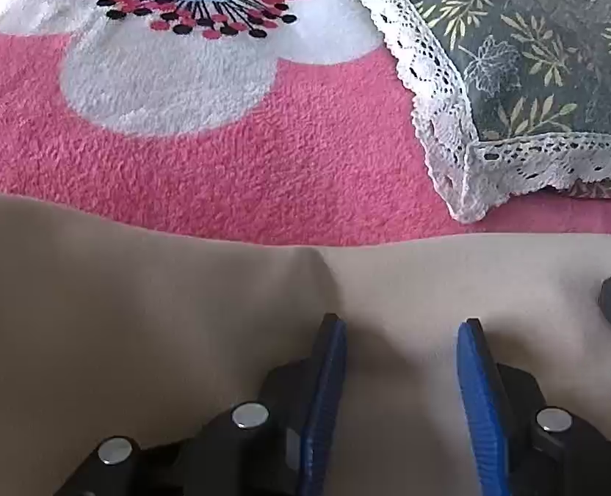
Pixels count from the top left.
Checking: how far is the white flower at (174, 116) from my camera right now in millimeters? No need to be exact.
156
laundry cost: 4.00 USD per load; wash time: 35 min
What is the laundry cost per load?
4.00 USD
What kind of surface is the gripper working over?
It is over soft fabrics laid out flat, probably on a bed.
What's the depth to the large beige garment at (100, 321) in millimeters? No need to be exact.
95
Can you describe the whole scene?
A gripper with blue-lined fingers is held over a smooth beige cloth. Beyond the cloth is a fuzzy pink blanket with a large white flower design. In the upper right corner is a dark grey-green fabric item with a leaf pattern and white lace trim.
